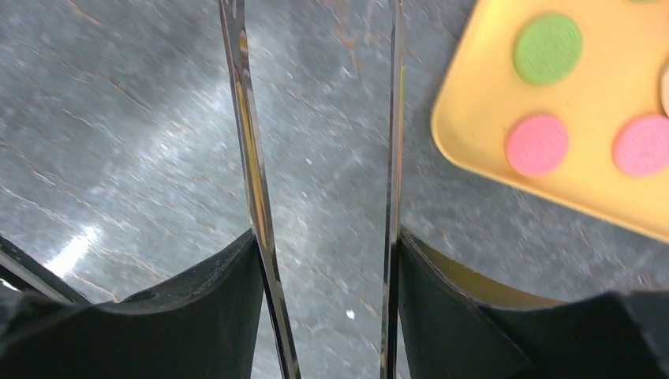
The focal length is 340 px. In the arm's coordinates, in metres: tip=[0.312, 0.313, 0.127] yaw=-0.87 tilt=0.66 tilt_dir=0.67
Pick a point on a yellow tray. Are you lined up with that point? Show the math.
Yellow tray: at (607, 94)
Where the gripper would land if it went straight down: (326, 180)
Offset right in the picture ≈ 0.203 m
Offset up in the picture ≈ 0.060 m
Picture right, in the arm's axes = (cos(yaw), sin(yaw)) = (cos(-0.87), sin(-0.87)) = (0.645, -0.764)
Picture up, in the arm's axes = (-sin(yaw), cos(yaw)) = (0.764, 0.645)
Move = offset right × picture right + offset up × picture up = 0.203 × (0.645, -0.764) + 0.060 × (0.764, 0.645) = (0.177, -0.116) m
Goal = tip + move = (0.312, 0.313) + (0.177, -0.116) = (0.489, 0.197) m
Length of the move = √(0.177² + (-0.116)²) = 0.212 m
Lined up (within 0.02 m)? 0.212 ≥ 0.02, so no
